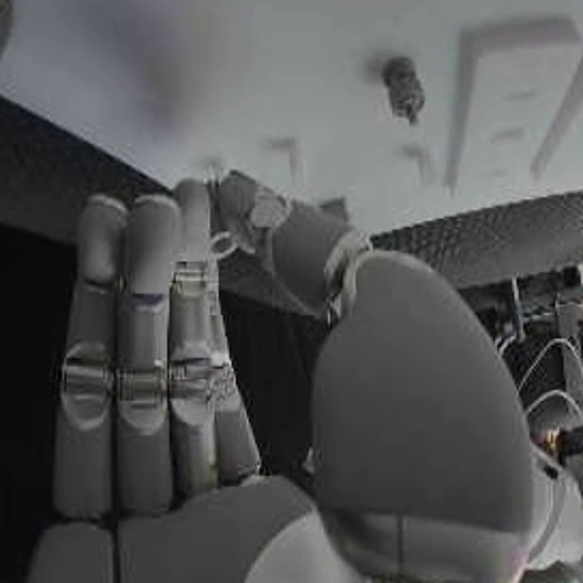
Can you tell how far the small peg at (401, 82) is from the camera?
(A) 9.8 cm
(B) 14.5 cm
A
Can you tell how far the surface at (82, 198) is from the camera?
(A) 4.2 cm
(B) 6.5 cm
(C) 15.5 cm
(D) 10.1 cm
C
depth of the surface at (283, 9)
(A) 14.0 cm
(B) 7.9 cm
B
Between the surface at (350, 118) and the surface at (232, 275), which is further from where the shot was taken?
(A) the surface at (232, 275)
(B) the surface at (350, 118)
A
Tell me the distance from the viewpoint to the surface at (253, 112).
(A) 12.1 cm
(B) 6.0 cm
A
